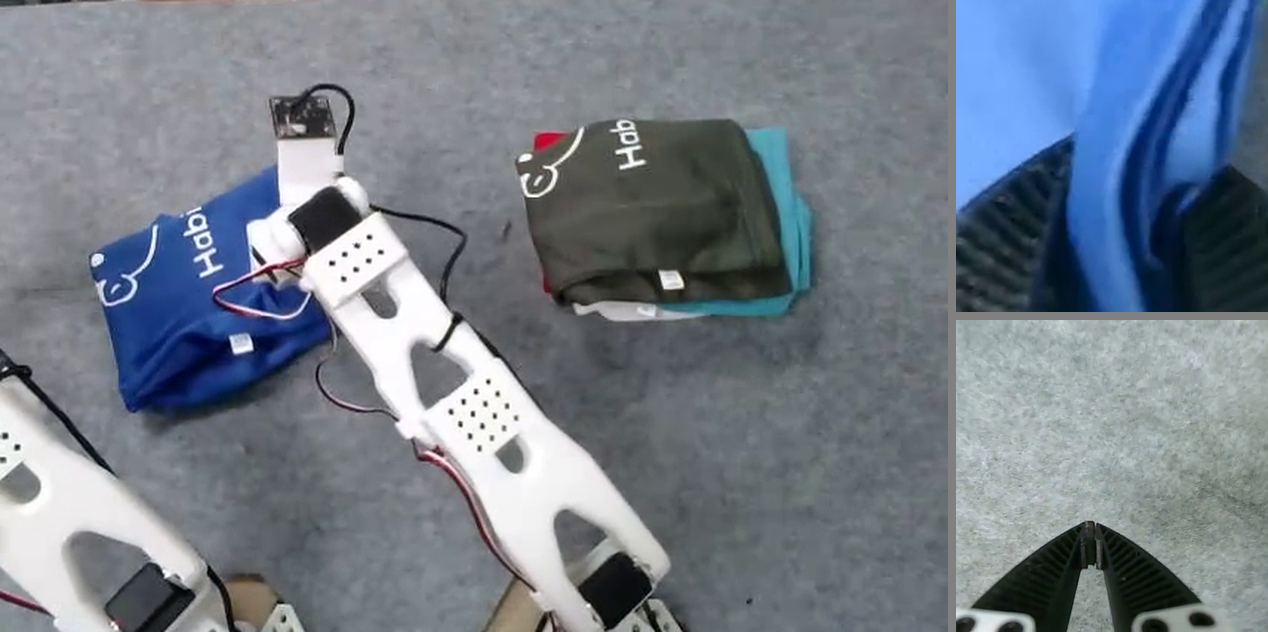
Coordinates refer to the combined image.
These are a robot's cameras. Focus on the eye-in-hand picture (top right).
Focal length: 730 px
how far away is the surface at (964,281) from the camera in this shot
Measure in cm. 9.8 cm
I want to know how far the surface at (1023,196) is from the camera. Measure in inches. 4.6 in
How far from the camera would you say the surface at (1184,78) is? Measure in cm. 10.8 cm
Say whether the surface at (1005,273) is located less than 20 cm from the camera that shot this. yes
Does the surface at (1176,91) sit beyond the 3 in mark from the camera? yes
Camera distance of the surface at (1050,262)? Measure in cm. 10.8 cm
